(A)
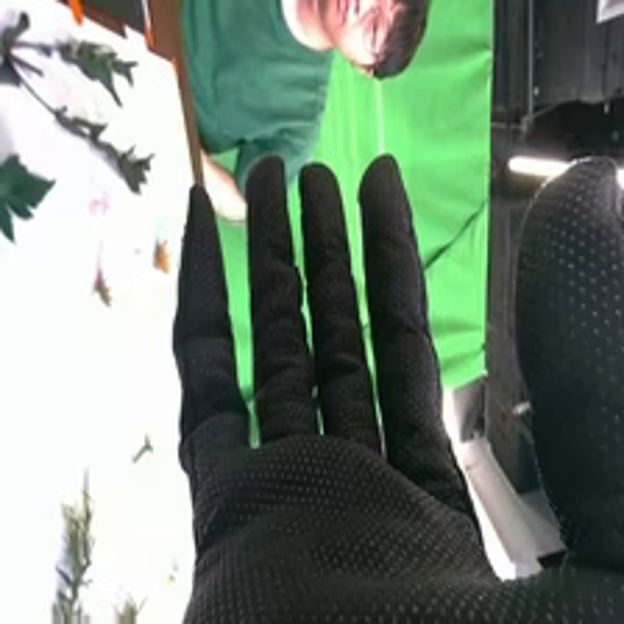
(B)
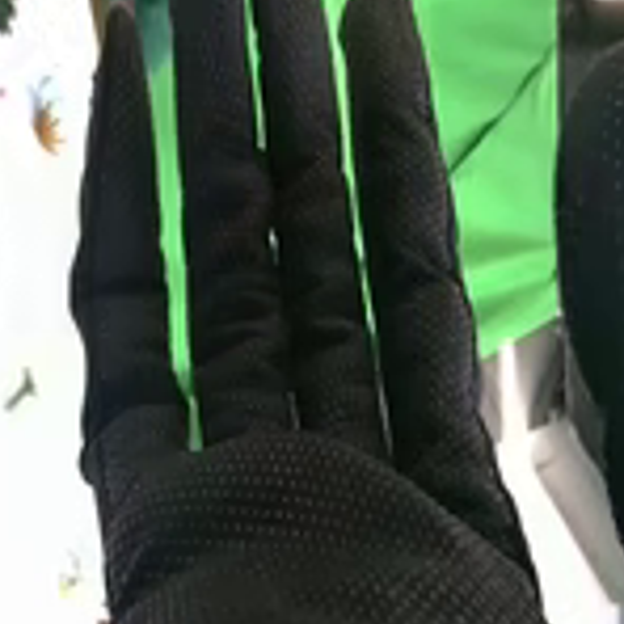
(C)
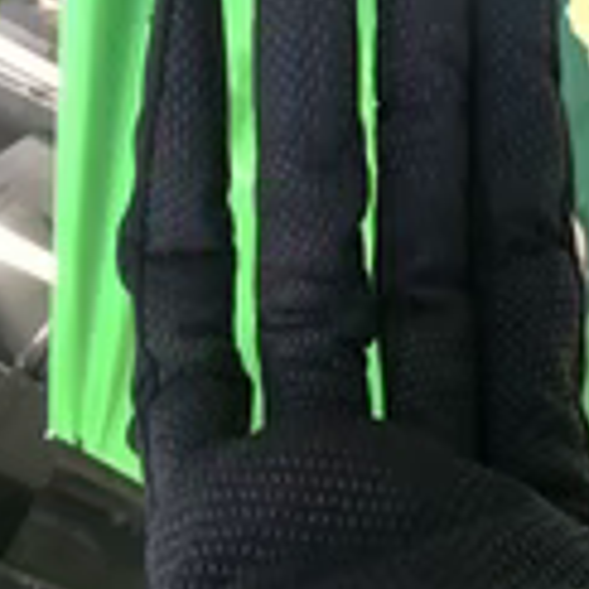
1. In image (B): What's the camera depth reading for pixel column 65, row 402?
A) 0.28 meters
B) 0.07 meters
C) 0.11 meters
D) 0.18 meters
A
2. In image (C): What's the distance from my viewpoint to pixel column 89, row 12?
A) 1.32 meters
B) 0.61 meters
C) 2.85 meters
A
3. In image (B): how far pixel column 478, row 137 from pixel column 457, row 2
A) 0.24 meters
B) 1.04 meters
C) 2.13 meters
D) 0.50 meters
A
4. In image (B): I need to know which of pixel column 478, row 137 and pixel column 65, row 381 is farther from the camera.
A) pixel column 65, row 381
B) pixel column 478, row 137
B
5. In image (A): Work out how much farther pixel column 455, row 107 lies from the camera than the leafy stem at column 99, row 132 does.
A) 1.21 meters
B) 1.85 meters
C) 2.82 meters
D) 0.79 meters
A
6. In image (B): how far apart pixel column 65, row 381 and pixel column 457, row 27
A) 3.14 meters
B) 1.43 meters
B
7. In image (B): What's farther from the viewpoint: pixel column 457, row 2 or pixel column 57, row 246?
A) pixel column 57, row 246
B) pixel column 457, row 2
B
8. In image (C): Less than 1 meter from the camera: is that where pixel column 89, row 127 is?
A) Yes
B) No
B
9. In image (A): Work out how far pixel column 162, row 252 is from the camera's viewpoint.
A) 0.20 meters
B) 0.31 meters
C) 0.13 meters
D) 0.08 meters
B
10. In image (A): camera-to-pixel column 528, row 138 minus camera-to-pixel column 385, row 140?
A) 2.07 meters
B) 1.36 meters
B
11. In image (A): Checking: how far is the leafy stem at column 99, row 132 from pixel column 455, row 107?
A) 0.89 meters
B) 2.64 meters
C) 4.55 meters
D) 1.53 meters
D
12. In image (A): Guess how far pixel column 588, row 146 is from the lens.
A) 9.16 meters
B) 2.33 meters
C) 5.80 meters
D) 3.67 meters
B
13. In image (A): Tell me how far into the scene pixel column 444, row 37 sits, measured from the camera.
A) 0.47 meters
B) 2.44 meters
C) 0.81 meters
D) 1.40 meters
D
